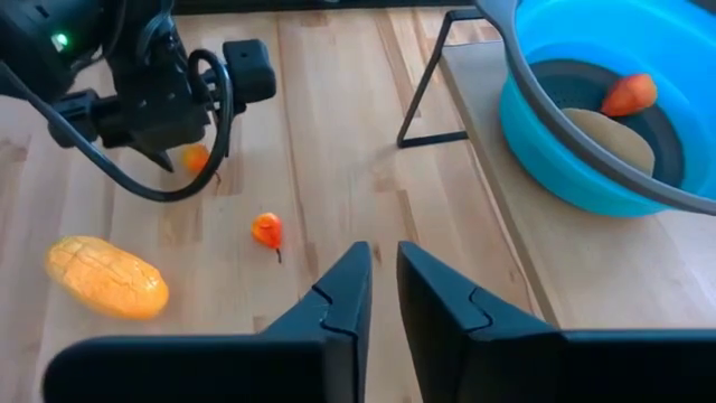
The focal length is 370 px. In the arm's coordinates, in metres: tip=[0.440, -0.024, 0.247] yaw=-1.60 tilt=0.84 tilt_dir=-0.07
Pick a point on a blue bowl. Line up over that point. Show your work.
Blue bowl: pixel (632, 37)
Going straight down, the gripper lands at: (352, 348)
Error right in the image ~ 0.204 m
Error up in the image ~ 0.204 m
Image right, in the arm's axes = (cos(yaw), sin(yaw)) = (cos(-1.60), sin(-1.60)) = (-0.029, -1.000)
Image up, in the arm's axes = (-sin(yaw), cos(yaw)) = (1.000, -0.029)
Move = error right * image right + error up * image up = 0.204 * (-0.029, -1.000) + 0.204 * (1.000, -0.029) = (0.198, -0.210) m
Goal = tip + move = (0.440, -0.024) + (0.198, -0.210) = (0.638, -0.234) m
Length of the move = sqrt(0.198**2 + (-0.210)**2) = 0.289 m
Lined up before moving (within 0.02 m)? 0.289 >= 0.02, so no
